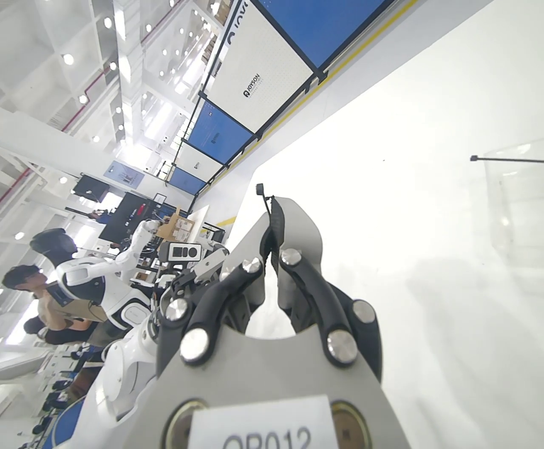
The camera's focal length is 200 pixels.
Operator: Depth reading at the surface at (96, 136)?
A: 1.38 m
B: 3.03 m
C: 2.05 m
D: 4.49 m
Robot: D
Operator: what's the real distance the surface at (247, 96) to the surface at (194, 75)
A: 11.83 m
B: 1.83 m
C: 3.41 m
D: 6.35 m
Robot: C
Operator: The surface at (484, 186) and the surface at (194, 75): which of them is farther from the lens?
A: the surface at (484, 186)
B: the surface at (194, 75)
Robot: B
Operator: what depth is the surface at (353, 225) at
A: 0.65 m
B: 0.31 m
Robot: B
